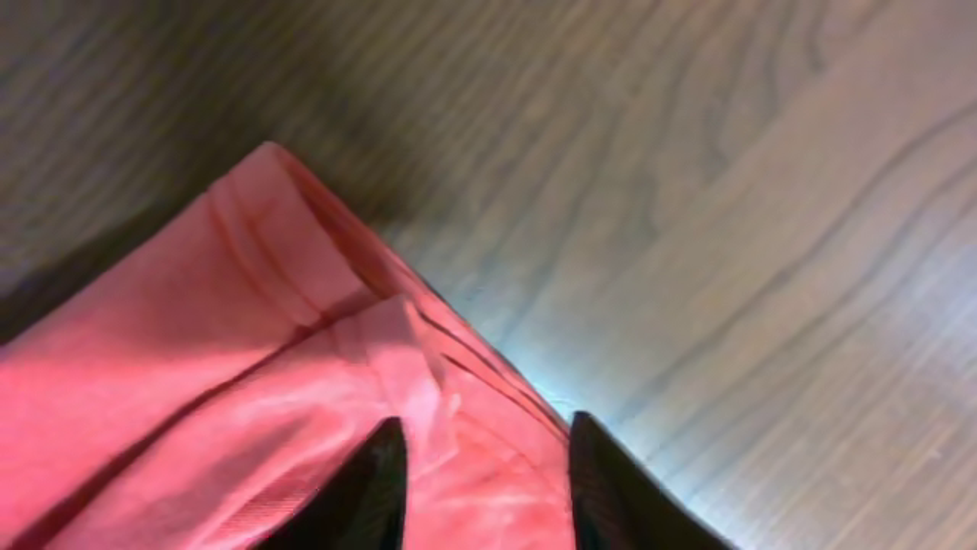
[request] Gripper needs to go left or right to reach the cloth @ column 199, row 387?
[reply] I'm going with left.
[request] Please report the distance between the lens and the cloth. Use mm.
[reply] Estimated at 133 mm.
